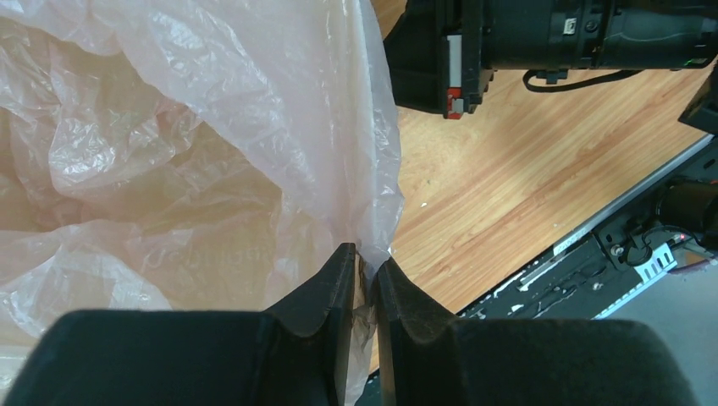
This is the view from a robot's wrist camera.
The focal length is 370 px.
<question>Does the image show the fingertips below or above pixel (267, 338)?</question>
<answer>above</answer>
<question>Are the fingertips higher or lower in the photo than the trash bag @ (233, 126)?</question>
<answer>lower</answer>
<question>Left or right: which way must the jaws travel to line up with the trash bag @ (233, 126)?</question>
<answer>left</answer>
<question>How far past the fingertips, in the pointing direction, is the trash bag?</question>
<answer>1.7 in</answer>
